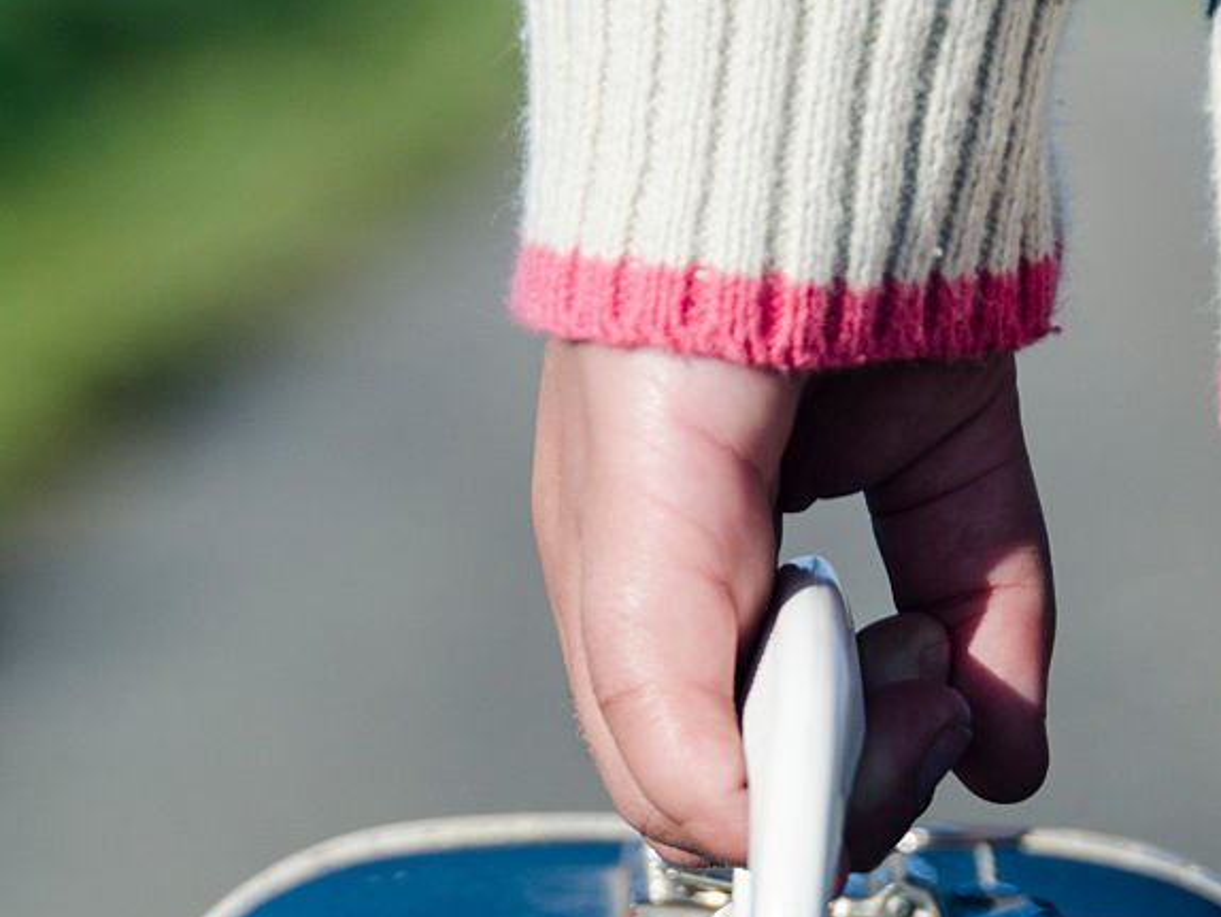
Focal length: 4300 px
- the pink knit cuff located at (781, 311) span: 7.5cm
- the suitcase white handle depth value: 57.2cm
